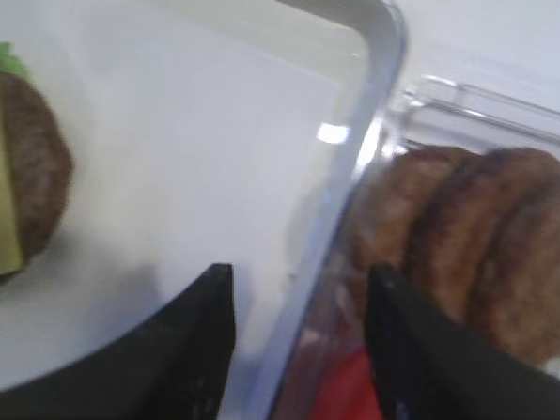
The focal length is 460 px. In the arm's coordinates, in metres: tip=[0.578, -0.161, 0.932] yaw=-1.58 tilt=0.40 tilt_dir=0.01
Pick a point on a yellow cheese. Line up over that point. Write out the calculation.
Yellow cheese: at (11, 257)
Spot straight below the gripper: (301, 261)
Error right in the image ≈ -0.109 m
Error up in the image ≈ 0.005 m
Image right, in the arm's axes = (cos(yaw), sin(yaw)) = (cos(-1.58), sin(-1.58)) = (-0.009, -1.000)
Image up, in the arm's axes = (-sin(yaw), cos(yaw)) = (1.000, -0.009)
Move = error right × image right + error up × image up = -0.109 × (-0.009, -1.000) + 0.005 × (1.000, -0.009) = (0.006, 0.109) m
New position = tip + move = (0.578, -0.161) + (0.006, 0.109) = (0.584, -0.052) m
Length of the move = √(0.006² + 0.109²) = 0.109 m
Lined up before the move (within 0.02 m)? 0.109 ≥ 0.02, so no
